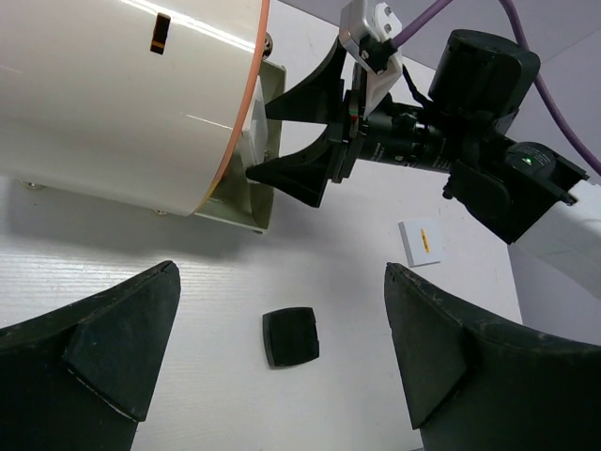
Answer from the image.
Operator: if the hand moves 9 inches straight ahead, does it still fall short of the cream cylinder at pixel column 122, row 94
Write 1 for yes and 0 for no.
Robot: 0
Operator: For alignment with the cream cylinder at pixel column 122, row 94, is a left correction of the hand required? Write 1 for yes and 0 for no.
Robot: 1
